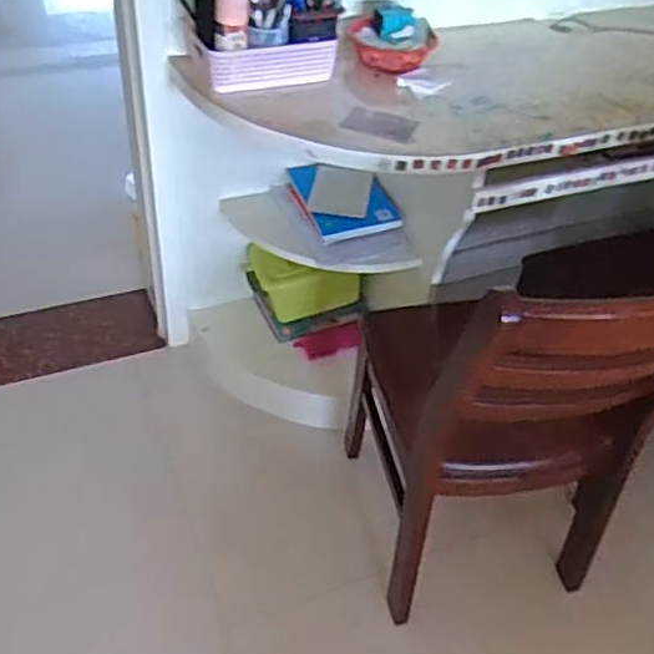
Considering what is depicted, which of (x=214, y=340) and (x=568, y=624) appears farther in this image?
(x=214, y=340)

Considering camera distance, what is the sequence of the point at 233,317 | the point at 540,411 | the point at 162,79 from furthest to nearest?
the point at 233,317 > the point at 162,79 > the point at 540,411

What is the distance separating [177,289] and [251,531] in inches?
23.94

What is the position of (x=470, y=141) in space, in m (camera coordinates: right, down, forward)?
(0.251, -0.326, 1.299)

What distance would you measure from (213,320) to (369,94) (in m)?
0.710

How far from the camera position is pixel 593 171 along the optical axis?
143.0 cm

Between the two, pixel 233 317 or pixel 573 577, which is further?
pixel 233 317

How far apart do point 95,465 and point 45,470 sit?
0.113 m

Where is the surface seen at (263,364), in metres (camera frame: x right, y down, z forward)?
(-0.157, 0.093, 1.820)

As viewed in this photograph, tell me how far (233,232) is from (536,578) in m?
1.032

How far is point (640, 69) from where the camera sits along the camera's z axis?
1.476 meters

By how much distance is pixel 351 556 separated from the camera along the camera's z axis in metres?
1.612

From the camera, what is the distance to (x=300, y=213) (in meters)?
1.638

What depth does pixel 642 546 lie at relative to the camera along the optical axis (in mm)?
1904

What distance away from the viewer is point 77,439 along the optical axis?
1.799 meters

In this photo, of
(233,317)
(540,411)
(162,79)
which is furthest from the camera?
(233,317)

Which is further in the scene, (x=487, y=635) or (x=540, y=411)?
(x=487, y=635)

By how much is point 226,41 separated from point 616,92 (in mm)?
756

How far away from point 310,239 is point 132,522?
29.75 inches

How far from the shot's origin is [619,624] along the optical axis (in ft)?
5.041

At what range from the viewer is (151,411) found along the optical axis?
6.076ft

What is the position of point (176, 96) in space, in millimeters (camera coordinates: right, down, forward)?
(-306, -467, 1500)

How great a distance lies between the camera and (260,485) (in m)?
1.744
